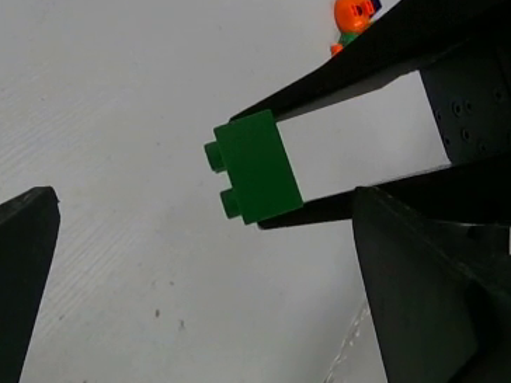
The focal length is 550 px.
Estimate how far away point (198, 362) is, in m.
0.43
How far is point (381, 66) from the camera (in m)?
0.16
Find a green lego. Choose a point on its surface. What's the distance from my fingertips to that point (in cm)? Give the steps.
Where the fingertips would meet: pixel (201, 198), depth ≈ 14.9 cm
Green lego: pixel (249, 152), depth ≈ 16.7 cm
Ahead = object depth - fingertip depth = 16.7 - 14.9 = 1.8 cm
Right of the fingertips ≈ 1.4 cm
Down from the fingertips ≈ -1.2 cm
Distance = √(ahead² + right² + down²) = √(1.8² + 1.4² + (-1.2)²) = 2.6 cm
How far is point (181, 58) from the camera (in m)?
0.45
